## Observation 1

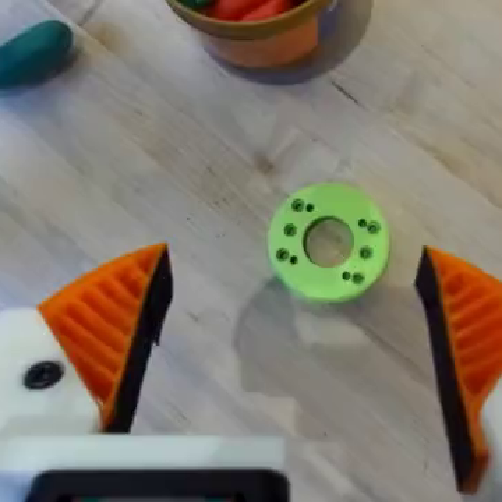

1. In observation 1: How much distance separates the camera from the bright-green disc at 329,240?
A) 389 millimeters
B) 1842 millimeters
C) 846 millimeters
A) 389 millimeters
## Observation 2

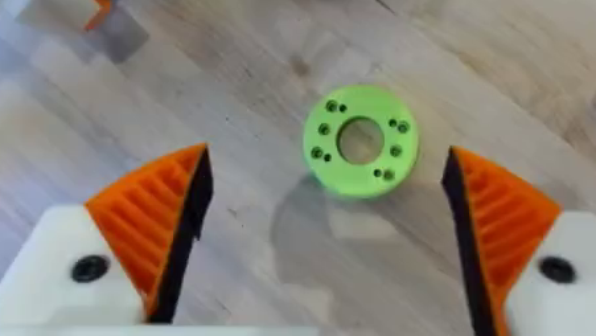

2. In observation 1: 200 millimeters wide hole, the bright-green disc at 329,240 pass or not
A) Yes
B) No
A) Yes
